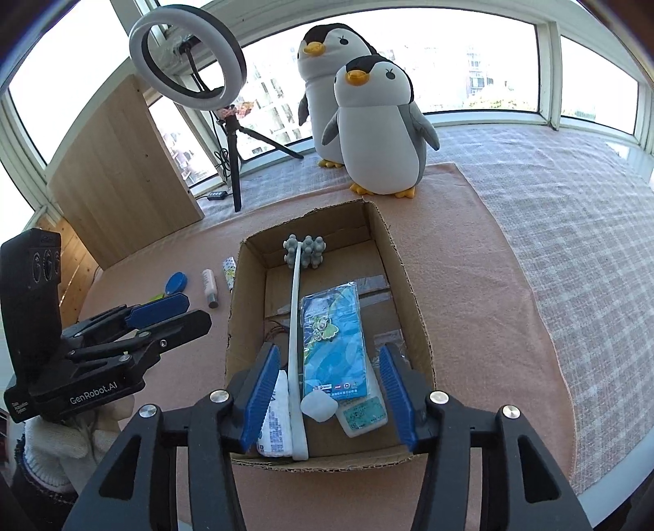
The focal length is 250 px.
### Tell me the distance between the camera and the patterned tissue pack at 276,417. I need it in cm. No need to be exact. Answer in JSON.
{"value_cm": 18}

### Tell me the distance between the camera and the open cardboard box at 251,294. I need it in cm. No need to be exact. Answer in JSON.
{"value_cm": 29}

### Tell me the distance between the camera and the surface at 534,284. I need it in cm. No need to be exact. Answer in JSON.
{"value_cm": 22}

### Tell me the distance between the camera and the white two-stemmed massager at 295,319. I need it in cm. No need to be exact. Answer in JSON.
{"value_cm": 24}

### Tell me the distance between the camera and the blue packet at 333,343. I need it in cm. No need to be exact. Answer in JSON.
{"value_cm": 22}

